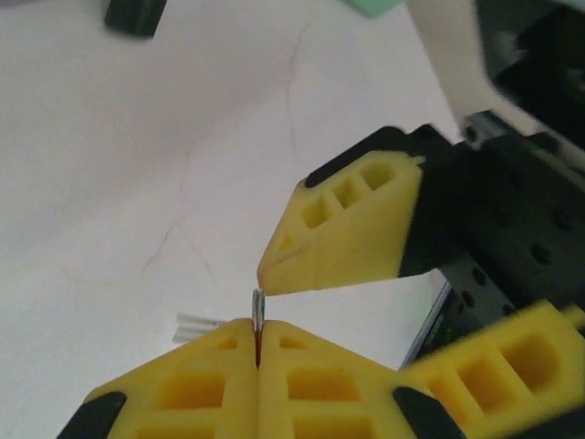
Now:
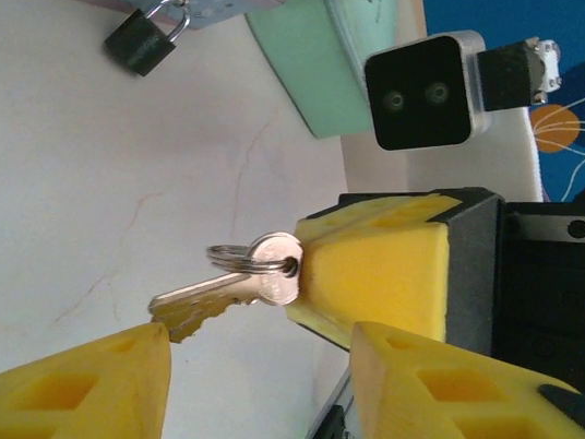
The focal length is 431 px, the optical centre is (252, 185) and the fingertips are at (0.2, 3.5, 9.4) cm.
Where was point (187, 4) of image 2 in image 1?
out of view
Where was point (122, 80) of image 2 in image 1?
[135, 47]
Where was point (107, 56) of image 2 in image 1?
[113, 32]
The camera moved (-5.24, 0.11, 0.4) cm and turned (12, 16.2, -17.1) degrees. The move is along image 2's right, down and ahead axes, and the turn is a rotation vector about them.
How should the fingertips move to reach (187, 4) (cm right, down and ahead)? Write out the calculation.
Match in image 1: out of view, so can't triangulate
Depth by eye ≈ 24.6 cm
Right of the camera = (x − centre x) × depth / focal length = (187 − 252) × 24.6 / 431 = -3.7 cm
Down from the camera = (y − centre y) × depth / focal length = (4 − 185) × 24.6 / 431 = -10.3 cm
From the fingertips = (right, down, depth) − fingertips = (-3.7, -10.3, 24.6) − (0.2, 3.5, 9.4) = (-3.9, -13.8, 15.2) cm
Would the fingertips close on that exact spot? no
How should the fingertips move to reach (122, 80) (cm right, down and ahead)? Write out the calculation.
Match in image 1: (135, 47)
Lens distortion: small
Corrected for the turn = (135, 47) rotated by (-12, -16.2, 17.1) degrees = (39, 83)
Shift in x = 39 − 122 = -83 px
Pixels from centre = 39 − 252 = -213 px
Depth = (focal length × move right − pixels from centre × move ahead) / shift = (431 × (-5.24) − (-213) × 0.4) / (-83) = (-2258.44 − (-85.2)) / (-83) = -2173.24 / (-83) = 26.2 cm
Right of the camera = (x − centre x) × depth / focal length = (122 − 252) × 26.2 / 431 = -7.9 cm
Down from the camera = (y − centre y) × depth / focal length = (80 − 185) × 26.2 / 431 = -6.4 cm
From the fingertips = (right, down, depth) − fingertips = (-7.9, -6.4, 26.2) − (0.2, 3.5, 9.4) = (-8.1, -9.9, 16.8) cm
Would the fingertips close on that exact spot? no
